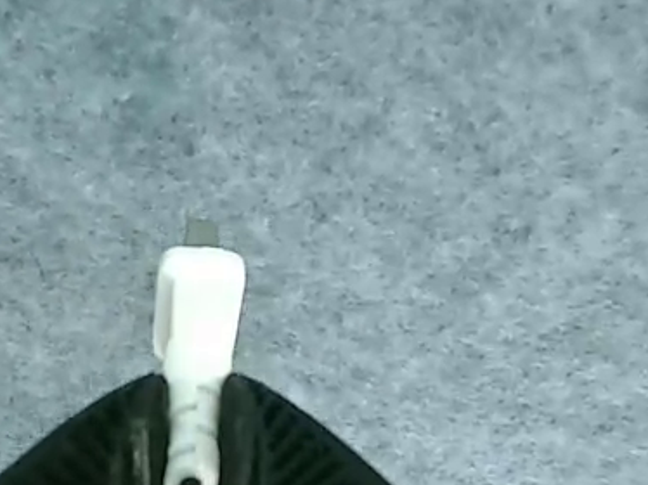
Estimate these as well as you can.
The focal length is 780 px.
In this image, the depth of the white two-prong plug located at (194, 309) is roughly 0.131 m.
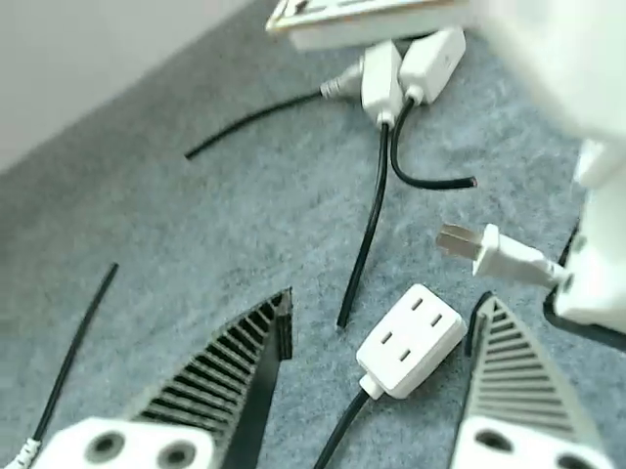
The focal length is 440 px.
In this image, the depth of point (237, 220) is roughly 0.290 m.
